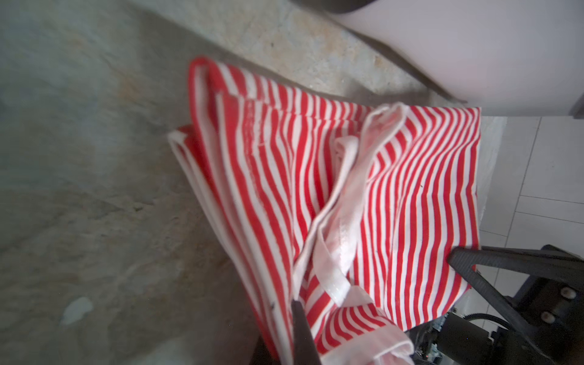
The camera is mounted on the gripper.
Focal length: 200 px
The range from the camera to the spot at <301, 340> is 6.8 cm.
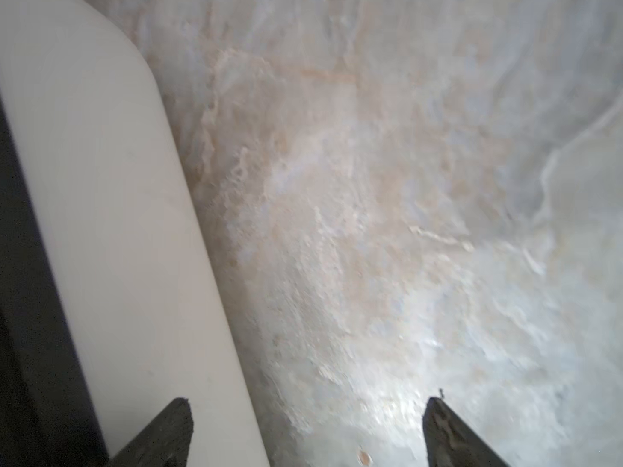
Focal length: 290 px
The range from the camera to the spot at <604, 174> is 11.0 cm.
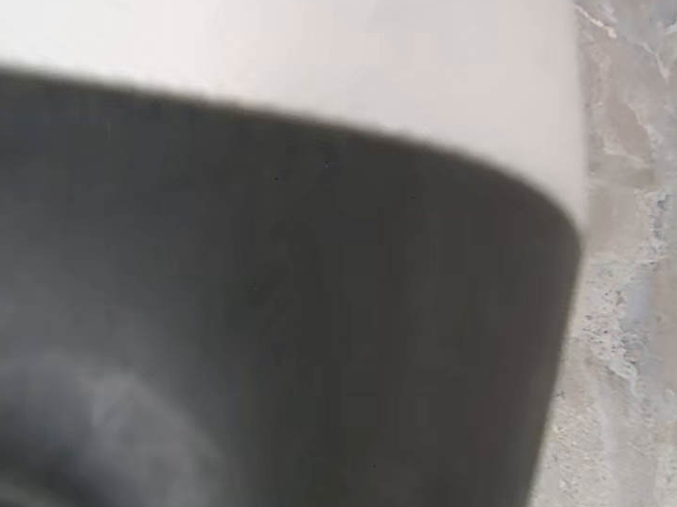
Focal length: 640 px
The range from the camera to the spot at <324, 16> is 5.5 cm.
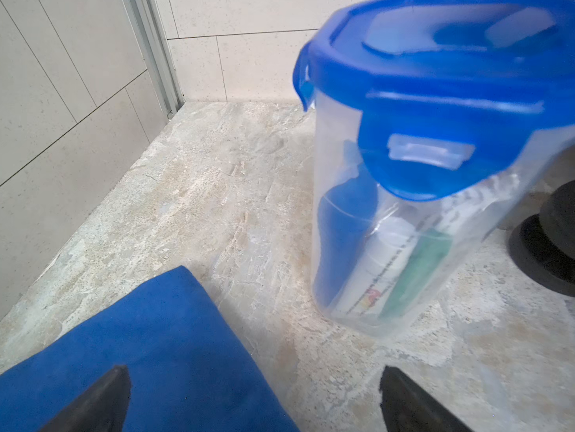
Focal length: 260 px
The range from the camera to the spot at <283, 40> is 38.5 cm.
